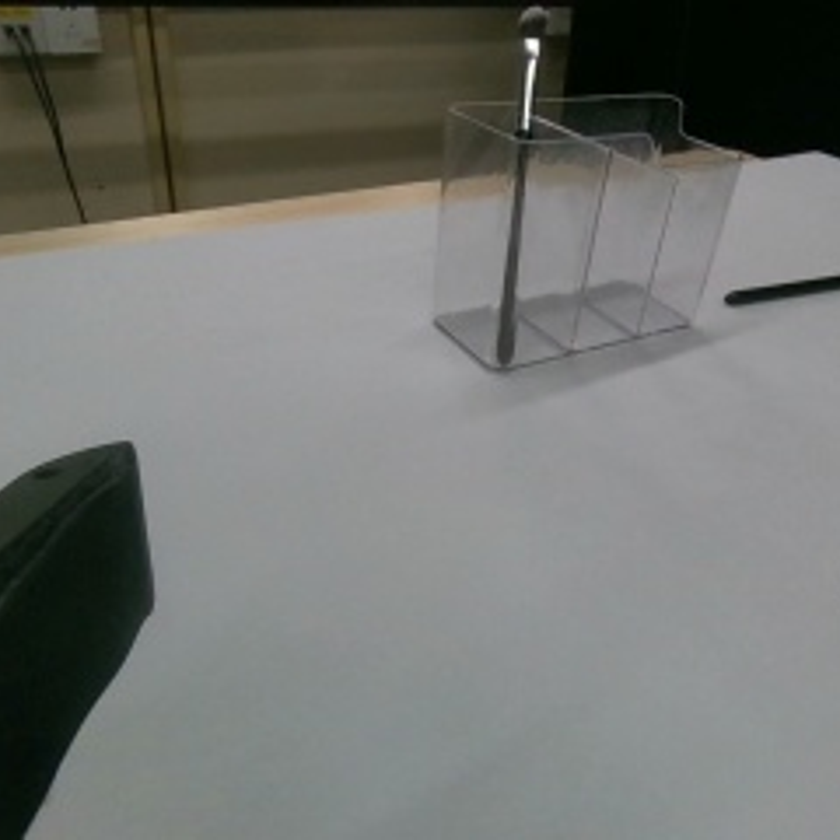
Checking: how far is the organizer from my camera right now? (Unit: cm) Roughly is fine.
31 cm.

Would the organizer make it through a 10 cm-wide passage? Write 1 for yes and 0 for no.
0

